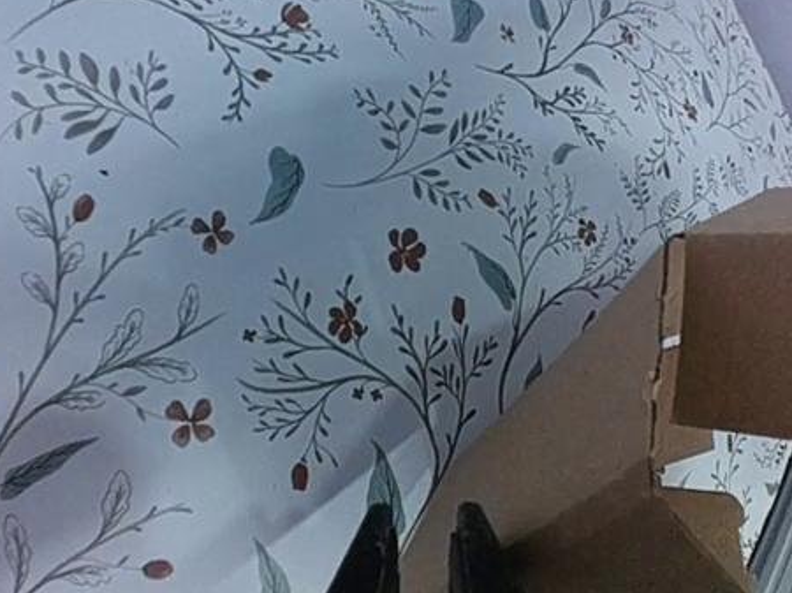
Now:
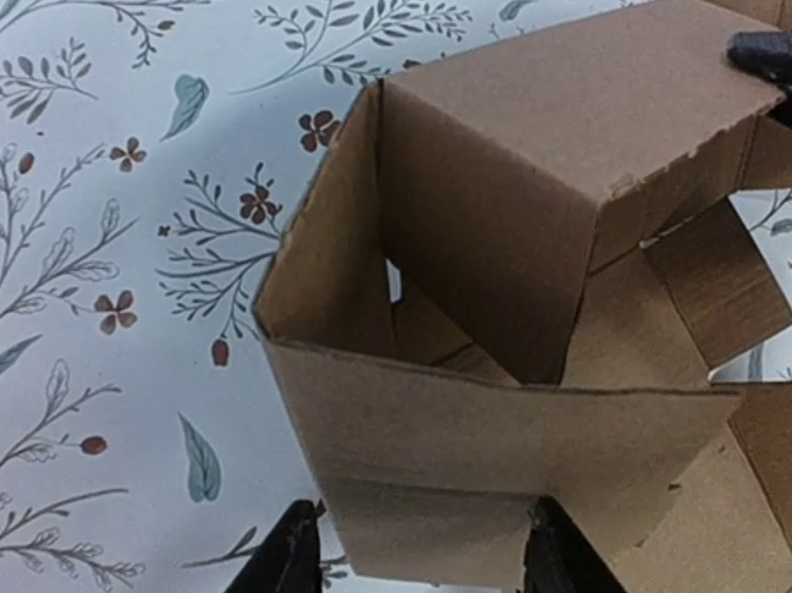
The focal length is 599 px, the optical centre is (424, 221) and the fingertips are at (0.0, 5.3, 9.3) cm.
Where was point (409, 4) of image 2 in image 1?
[486, 125]
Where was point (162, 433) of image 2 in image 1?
[235, 558]
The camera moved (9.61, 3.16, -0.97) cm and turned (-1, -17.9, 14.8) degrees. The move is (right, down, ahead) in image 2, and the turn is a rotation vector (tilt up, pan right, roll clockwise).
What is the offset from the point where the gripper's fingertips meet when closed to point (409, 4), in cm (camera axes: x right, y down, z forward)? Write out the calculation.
Match in image 1: (486, 125)
Lens distortion: small
With the camera's turn undone = (486, 125) rotated by (1, 17.9, -14.8) degrees = (655, 67)
Parallax in x = 655 − 409 = 246 px
Pixels from centre = 655 − 424 = 231 px
Depth = (focal length × move right − pixels from centre × move ahead) ÷ parallax = (599 × 9.61 − 231 × (-0.97)) ÷ 246 = (5756.39 − (-224.07)) ÷ 246 = 5980.46 ÷ 246 = 24.3 cm
Right of the camera ≈ -0.7 cm
Down from the camera ≈ -9.2 cm
Offset = (right, down, depth) − fingertips = (-0.7, -9.2, 24.3) − (0.0, 5.3, 9.3) = (-0.7, -14.5, 15.0) cm
Is that point where the fingertips would close? no
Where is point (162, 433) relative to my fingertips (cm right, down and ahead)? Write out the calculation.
Match in image 1: (235, 558)
Lens distortion: large, but it has little effect on this depth
With the camera's turn undone = (235, 558) rotated by (1, 17.9, -14.8) degrees = (513, 548)
Parallax in x = 513 − 162 = 351 px
Pixels from centre = 513 − 424 = 89 px
Depth = (focal length × move right − pixels from centre × move ahead) ÷ parallax = (599 × 9.61 − 89 × (-0.97)) ÷ 351 = (5756.39 − (-86.33)) ÷ 351 = 5842.72 ÷ 351 = 16.6 cm
Right of the camera ≈ -8.2 cm
Down from the camera ≈ 6.6 cm
Offset = (right, down, depth) − fingertips = (-8.2, 6.6, 16.6) − (0.0, 5.3, 9.3) = (-8.2, 1.3, 7.3) cm
Is that point where the fingertips would close? no
